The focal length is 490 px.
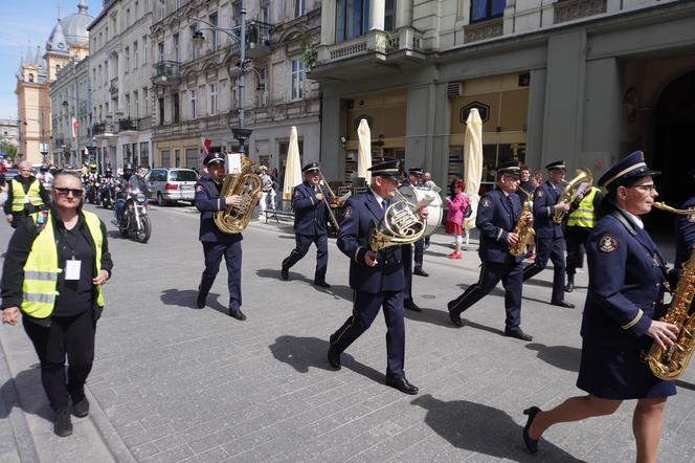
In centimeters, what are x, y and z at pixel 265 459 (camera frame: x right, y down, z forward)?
(-52, 143, 310)

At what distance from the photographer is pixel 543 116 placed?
555 inches

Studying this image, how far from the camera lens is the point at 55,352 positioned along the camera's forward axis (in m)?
3.28

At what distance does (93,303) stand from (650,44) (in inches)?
532

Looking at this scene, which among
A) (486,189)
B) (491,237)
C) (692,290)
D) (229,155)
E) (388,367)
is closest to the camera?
(692,290)

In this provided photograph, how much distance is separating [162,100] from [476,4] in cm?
2872

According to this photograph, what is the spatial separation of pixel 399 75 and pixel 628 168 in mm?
16209

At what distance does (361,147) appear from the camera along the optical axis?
14.4 metres

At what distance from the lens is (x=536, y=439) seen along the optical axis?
10.5ft

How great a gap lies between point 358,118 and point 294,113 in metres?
4.64

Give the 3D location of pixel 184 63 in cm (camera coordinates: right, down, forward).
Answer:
(-1111, -1147, 3362)

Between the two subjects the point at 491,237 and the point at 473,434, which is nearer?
the point at 473,434

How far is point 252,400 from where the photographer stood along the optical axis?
3.88 metres

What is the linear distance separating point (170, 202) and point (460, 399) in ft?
76.7

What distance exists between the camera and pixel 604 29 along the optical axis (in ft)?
41.7

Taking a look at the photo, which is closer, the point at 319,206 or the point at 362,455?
the point at 362,455

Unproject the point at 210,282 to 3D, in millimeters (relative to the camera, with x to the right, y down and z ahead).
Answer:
(-1736, 645, 6262)

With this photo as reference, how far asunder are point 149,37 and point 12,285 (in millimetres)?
41242

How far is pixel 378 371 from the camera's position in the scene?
14.8 feet

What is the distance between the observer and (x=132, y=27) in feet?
139

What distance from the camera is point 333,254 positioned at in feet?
36.8

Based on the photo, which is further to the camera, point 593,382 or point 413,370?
point 413,370

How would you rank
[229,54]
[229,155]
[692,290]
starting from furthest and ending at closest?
[229,54] → [229,155] → [692,290]
